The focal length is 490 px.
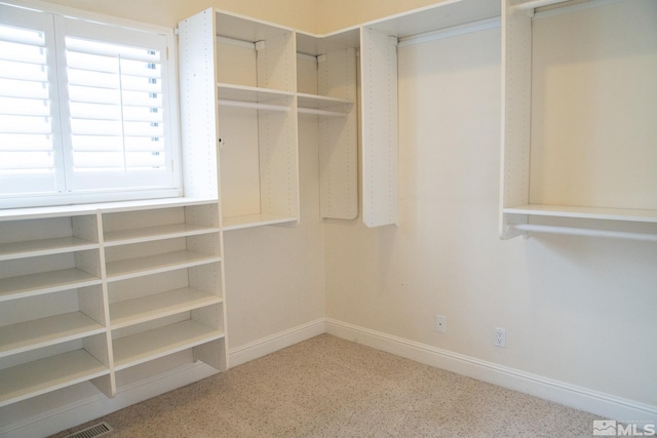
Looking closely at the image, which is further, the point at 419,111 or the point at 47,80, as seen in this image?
the point at 419,111

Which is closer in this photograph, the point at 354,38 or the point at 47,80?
the point at 47,80

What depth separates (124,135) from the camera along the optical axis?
8.72 feet

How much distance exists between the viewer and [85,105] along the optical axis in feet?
8.23

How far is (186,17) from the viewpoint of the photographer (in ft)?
9.36

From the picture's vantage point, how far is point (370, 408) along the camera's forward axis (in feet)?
8.93

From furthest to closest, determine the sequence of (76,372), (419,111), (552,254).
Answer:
(419,111), (552,254), (76,372)

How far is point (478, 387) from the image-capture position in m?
2.94

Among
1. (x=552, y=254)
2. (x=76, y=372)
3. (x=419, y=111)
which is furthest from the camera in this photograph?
(x=419, y=111)

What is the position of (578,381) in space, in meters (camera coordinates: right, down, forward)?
(1.36, 0.89, 2.67)

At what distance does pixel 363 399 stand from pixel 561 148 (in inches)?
70.0

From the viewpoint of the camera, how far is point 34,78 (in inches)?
91.9

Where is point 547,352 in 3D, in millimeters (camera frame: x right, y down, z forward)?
(1244, 757, 2775)

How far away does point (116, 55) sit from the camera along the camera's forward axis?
2.60 m

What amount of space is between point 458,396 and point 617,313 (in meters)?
0.97

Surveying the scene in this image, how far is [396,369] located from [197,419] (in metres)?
1.29

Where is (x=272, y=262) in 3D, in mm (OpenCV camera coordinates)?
(-401, 309, 3508)

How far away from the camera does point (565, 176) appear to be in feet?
8.61

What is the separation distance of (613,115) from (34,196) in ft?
9.46

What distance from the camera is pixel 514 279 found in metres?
2.87

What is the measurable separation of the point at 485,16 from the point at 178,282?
237cm

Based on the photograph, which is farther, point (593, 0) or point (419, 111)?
point (419, 111)

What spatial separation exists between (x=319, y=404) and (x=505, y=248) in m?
1.41
